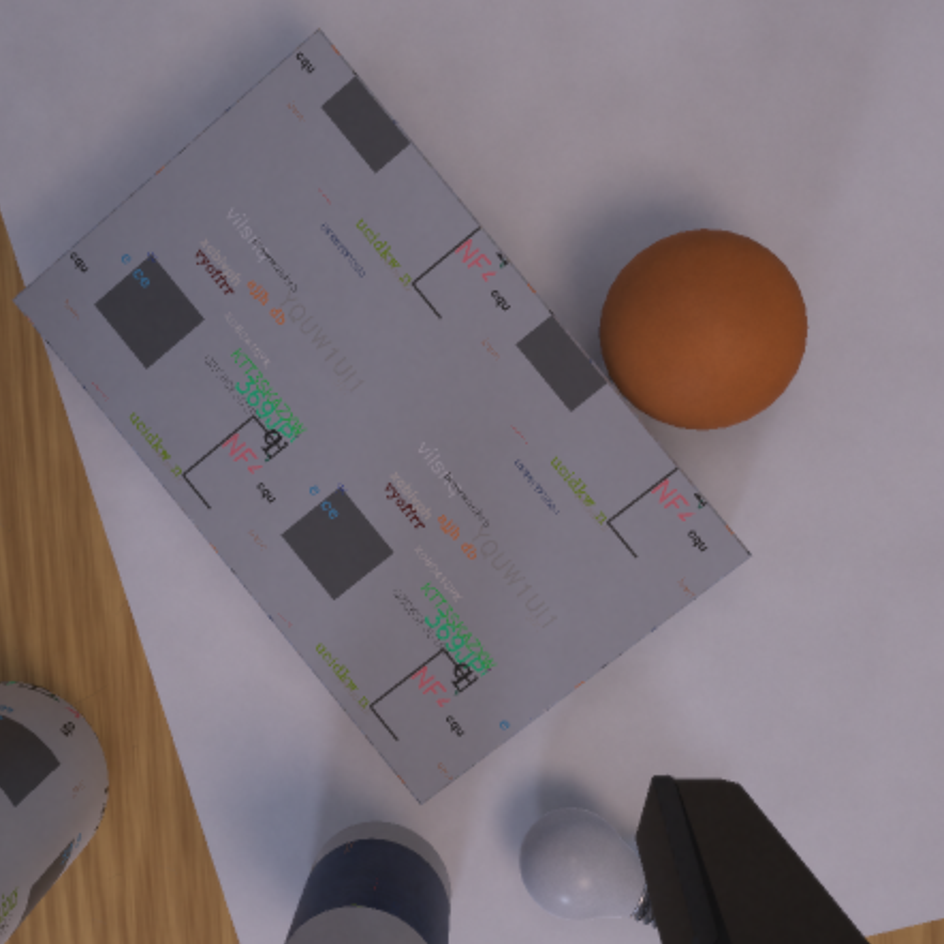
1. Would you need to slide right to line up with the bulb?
Yes.
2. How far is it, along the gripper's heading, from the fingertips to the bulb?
The forward distance from the fingertips along the approach axis to the bulb is 14.3 centimetres.
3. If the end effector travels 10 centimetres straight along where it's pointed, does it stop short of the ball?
Yes.
